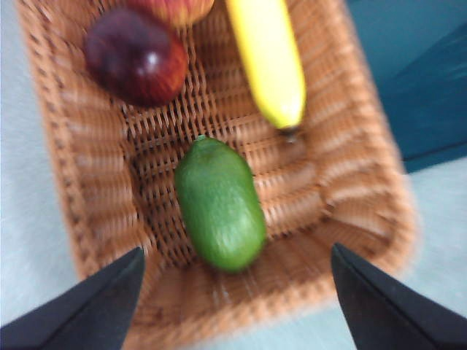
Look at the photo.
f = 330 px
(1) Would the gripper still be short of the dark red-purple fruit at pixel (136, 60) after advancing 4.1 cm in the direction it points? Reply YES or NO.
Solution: YES
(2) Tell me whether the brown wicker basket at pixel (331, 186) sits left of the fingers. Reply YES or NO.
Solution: NO
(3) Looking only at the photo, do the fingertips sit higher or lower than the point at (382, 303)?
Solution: higher
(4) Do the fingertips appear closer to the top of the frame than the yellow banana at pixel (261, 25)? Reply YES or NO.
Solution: NO
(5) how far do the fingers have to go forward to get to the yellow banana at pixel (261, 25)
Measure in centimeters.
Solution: about 13.8 cm
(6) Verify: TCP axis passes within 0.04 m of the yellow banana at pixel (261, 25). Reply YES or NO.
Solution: NO
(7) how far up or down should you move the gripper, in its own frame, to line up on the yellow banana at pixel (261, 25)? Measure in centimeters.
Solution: 8.7 cm up
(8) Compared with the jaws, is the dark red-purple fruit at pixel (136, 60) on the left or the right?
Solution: left
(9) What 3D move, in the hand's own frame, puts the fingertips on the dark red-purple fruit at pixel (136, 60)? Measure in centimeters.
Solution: 6.1 cm left, then 6.6 cm up, then 10.1 cm forward
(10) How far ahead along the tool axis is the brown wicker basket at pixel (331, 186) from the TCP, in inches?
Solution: about 4.7 in
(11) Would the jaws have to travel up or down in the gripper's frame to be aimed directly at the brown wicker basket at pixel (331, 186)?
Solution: down
